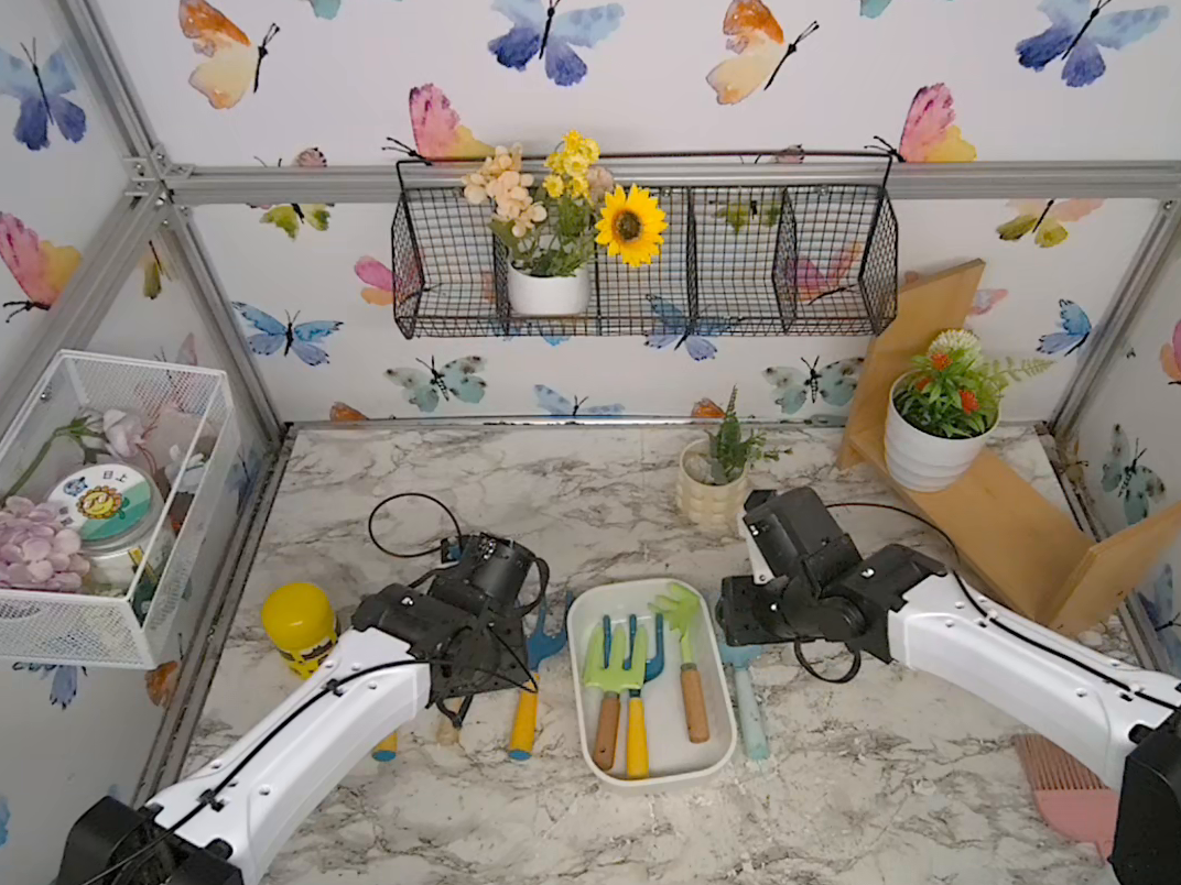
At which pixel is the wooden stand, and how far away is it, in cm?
(1006, 523), 103.7 cm
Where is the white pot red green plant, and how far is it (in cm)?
(942, 407), 94.5 cm
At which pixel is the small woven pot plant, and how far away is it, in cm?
(712, 472), 104.4 cm
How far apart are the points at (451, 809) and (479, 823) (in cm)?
3.6
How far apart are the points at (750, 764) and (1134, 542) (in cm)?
45.5
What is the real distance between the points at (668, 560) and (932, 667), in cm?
52.5
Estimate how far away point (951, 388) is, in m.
0.941
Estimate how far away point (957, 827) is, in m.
0.868
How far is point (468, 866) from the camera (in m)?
0.844
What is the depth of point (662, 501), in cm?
114.9
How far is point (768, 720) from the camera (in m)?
0.943
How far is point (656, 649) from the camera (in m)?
0.995
